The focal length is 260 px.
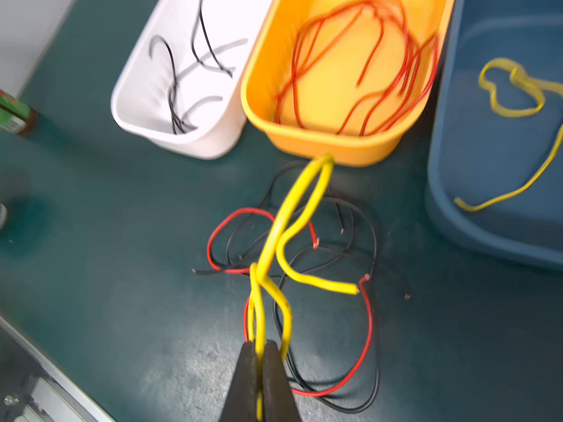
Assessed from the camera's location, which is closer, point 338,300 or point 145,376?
point 338,300

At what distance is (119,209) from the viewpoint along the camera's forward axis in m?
0.335

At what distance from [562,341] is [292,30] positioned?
1.186 ft

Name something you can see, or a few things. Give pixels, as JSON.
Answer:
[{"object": "yellow cable", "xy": [277, 233]}]

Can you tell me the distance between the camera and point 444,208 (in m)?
0.185

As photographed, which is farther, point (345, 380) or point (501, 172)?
point (501, 172)

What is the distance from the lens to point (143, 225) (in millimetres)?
318

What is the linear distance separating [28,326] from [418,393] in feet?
1.478

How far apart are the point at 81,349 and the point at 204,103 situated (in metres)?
0.325

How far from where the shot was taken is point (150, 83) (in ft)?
1.115

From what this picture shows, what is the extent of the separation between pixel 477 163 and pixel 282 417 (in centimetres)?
26.6

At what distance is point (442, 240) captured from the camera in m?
0.239

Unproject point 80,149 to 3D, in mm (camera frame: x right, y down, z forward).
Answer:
(-324, -93, 389)

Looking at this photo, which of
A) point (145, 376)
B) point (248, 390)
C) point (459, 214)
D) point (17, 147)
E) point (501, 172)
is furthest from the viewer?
point (17, 147)

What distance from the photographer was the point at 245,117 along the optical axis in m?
0.314

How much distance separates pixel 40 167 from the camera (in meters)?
0.400

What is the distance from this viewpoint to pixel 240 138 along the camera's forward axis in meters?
0.320

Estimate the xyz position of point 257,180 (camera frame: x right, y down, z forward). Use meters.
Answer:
(-0.028, -0.034, 0.298)
